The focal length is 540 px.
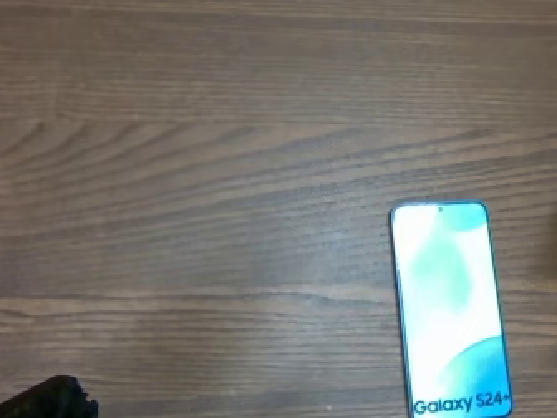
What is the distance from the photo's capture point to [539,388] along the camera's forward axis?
37.3 centimetres

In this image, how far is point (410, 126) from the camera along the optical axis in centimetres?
41.3

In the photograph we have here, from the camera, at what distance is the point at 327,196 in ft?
1.308

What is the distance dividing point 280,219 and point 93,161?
0.137m

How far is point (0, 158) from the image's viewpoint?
39.7 centimetres

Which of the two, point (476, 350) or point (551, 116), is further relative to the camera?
point (551, 116)

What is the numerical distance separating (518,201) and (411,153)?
3.64 inches

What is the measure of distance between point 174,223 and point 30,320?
0.110m

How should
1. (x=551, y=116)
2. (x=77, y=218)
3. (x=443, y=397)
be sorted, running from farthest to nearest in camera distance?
(x=551, y=116) → (x=77, y=218) → (x=443, y=397)

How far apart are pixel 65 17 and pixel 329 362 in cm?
31.7

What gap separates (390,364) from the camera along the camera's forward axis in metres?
0.374

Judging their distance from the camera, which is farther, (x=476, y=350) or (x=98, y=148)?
(x=98, y=148)

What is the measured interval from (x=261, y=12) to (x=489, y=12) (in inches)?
7.58

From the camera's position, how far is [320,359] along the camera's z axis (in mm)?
373

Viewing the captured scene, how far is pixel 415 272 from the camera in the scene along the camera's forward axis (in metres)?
0.380

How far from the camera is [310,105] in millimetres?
414

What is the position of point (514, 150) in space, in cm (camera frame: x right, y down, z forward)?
(19.0, -4.8, 41.2)

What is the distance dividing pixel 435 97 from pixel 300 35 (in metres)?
0.117

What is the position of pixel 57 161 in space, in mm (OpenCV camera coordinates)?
(-151, -33, 398)

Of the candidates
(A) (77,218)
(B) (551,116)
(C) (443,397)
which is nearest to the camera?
(C) (443,397)

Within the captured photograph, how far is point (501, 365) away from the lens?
1.204 feet

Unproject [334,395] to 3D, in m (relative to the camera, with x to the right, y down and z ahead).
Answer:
(0.039, 0.129, 0.368)

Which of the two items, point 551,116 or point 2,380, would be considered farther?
point 551,116
